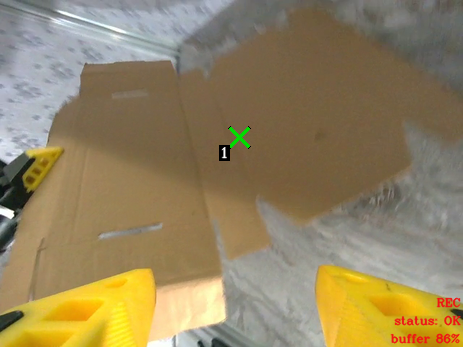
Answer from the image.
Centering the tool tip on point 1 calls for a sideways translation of 0.8 centimetres right.
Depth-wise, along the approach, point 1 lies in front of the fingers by 26.7 centimetres.
